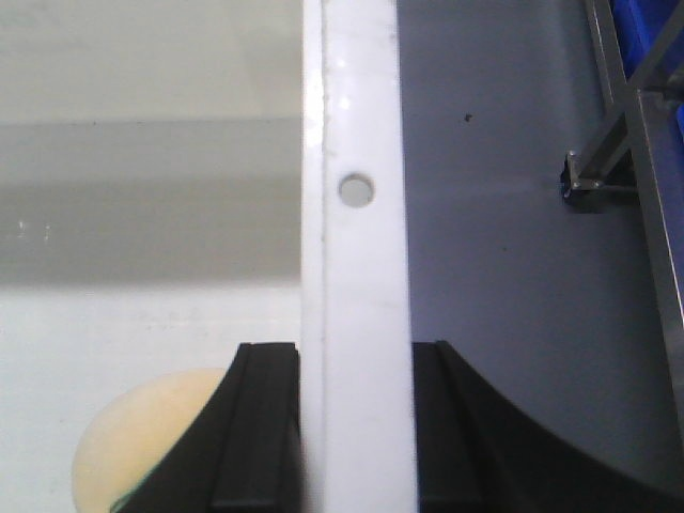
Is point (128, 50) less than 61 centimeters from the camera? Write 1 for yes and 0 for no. 1
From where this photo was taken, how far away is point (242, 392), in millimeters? It's about 92 millimeters away.
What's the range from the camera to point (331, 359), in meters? The depth is 0.09 meters.
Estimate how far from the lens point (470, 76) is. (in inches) Looks like 53 inches.
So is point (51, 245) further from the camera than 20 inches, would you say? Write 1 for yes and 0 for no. 0
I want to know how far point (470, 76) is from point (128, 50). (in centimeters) About 122 centimeters.
